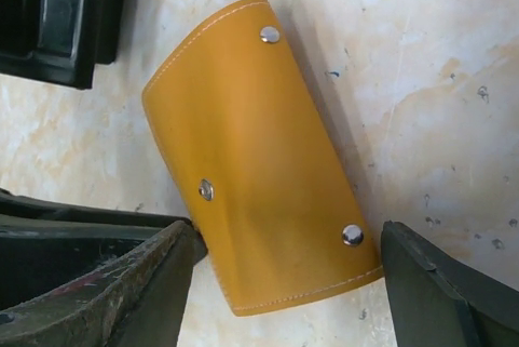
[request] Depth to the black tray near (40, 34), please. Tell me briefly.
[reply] Estimated at 8.9in.
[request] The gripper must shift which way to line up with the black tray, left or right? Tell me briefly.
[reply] Confirmed: left.
